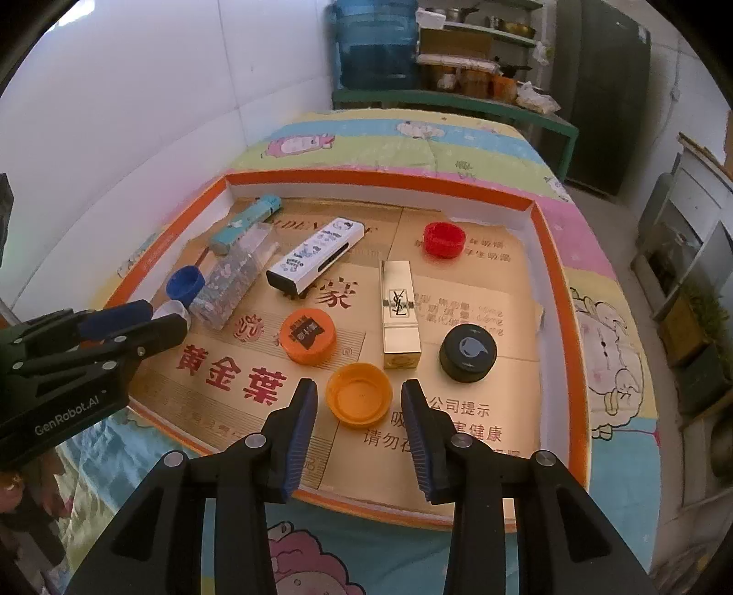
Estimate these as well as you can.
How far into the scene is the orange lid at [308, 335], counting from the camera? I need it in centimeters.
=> 14.3 centimeters.
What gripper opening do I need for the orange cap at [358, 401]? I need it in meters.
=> 0.031 meters.
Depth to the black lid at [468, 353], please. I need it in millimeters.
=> 133 millimeters.
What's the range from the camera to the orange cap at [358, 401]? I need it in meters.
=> 0.129 meters.
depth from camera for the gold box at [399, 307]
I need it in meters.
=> 0.143 meters.
